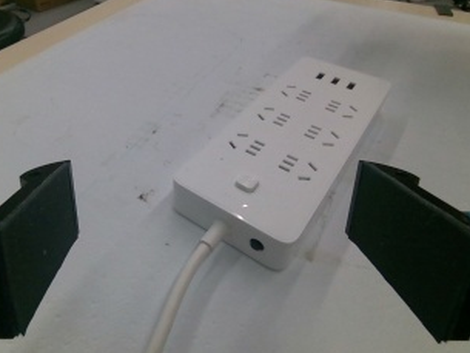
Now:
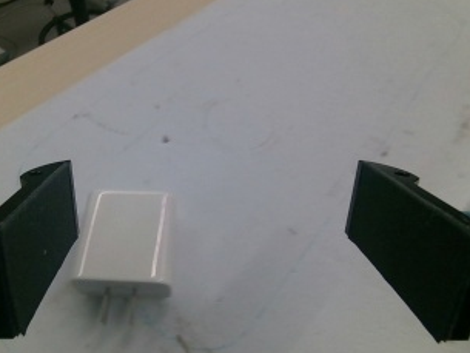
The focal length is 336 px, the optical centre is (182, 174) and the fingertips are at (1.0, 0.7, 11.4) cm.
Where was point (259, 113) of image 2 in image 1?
[62, 119]
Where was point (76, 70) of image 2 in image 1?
out of view
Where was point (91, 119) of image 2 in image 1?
out of view
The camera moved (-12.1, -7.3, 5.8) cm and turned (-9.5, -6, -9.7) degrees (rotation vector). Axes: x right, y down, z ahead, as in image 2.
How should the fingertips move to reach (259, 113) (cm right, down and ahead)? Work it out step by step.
In image 1: (62, 119)
Lens distortion: small
Corrected for the turn = (62, 119) rotated by (9.5, 6, 9.7) degrees = (111, 45)
Disparity in x = 111 - 259 = -148 px
Pixels from centre = 111 - 182 = -71 px
Depth = (focal length · move right - pixels from centre · move ahead) / disparity = (336 · (-12.1) - (-71) · 5.8) / (-148) = (-4065.6 - (-411.8)) / (-148) = -3653.8 / (-148) = 24.7 cm
Right of the camera = (x - centre x) · depth / focal length = (259 - 182) · 24.7 / 336 = 5.7 cm
Down from the camera = (y - centre y) · depth / focal length = (113 - 174) · 24.7 / 336 = -4.5 cm
From the fingertips = (right, down, depth) - fingertips = (5.7, -4.5, 24.7) - (1.0, 0.7, 11.4) = (4.7, -5.2, 13.3) cm
If I closed now, would that point be between the fingertips? no
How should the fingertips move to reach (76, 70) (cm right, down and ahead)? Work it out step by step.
In image 1: out of view, so can't triangulate
Depth by eye ≈ 28.5 cm
Right of the camera = (x - centre x) · depth / focal length = (76 - 182) · 28.5 / 336 = -9.0 cm
Down from the camera = (y - centre y) · depth / focal length = (70 - 174) · 28.5 / 336 = -8.8 cm
From the fingertips = (right, down, depth) - fingertips = (-9.0, -8.8, 28.5) - (1.0, 0.7, 11.4) = (-10.0, -9.5, 17.1) cm
If I closed now, would that point be between the fingertips? no
